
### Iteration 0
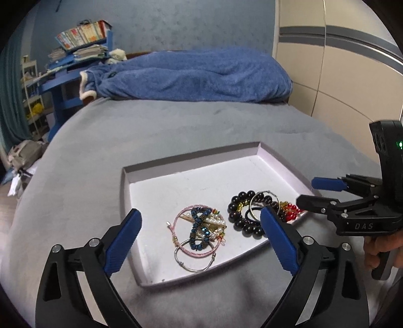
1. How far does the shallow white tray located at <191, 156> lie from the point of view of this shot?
About 282 mm.
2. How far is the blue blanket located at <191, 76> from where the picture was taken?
803 mm, roughly.
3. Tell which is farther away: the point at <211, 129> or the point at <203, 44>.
The point at <203, 44> is deeper.
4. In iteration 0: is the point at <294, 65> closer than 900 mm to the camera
no

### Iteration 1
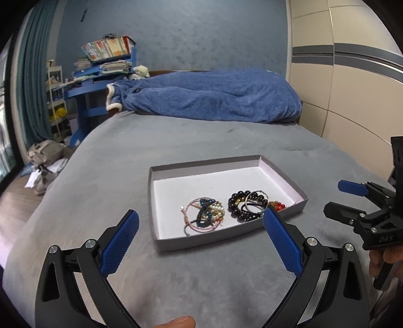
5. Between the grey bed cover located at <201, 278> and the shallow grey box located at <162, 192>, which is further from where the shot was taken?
It's the shallow grey box.
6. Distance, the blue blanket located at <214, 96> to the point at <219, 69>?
903 mm or so.
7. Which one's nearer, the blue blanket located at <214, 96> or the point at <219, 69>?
the blue blanket located at <214, 96>
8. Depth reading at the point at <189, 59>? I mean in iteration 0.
The depth is 897 mm.

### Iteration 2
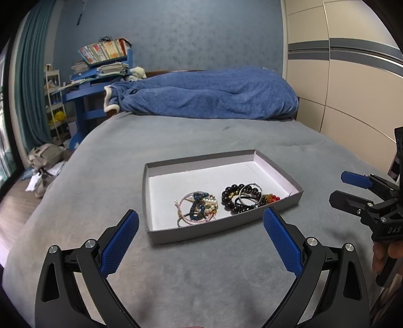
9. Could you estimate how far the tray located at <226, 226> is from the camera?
219 mm from the camera.
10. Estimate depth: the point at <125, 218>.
It's 91 mm away.
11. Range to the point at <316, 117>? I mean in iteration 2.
I'd say 1278 mm.
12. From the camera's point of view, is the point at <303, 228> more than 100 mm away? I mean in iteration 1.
yes
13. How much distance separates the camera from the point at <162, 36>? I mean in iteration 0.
Its depth is about 1141 mm.
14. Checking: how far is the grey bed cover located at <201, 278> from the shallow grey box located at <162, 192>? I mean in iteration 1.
That's roughly 192 mm.
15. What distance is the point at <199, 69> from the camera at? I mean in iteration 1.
The camera is 1521 mm from the point at <199, 69>.
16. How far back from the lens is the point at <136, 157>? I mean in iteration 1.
The camera is 443 mm from the point at <136, 157>.
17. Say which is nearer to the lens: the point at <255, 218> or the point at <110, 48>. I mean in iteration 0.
The point at <255, 218> is nearer the lens.
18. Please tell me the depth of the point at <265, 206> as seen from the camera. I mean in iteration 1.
Somewhere near 279 mm.
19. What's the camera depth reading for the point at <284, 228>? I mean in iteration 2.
It's roughly 78 mm from the lens.
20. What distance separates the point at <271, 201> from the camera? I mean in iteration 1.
The point at <271, 201> sits about 296 mm away.
